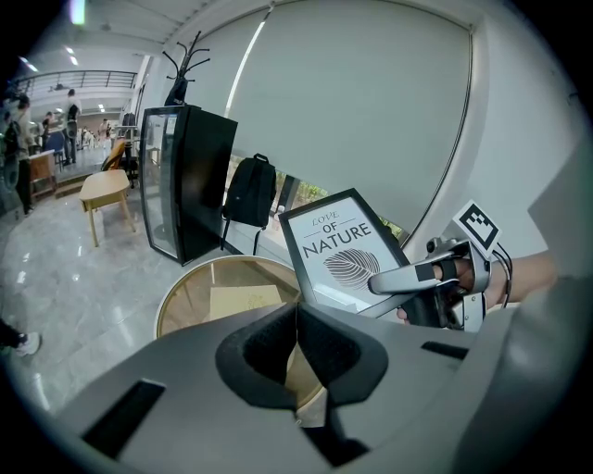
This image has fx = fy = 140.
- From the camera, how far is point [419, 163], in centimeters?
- 61 cm
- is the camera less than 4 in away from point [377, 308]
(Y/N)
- N
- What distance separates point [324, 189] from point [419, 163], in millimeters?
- 616 mm
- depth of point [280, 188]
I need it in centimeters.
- 109 cm
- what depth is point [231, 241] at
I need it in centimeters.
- 118 cm
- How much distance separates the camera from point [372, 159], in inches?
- 28 in
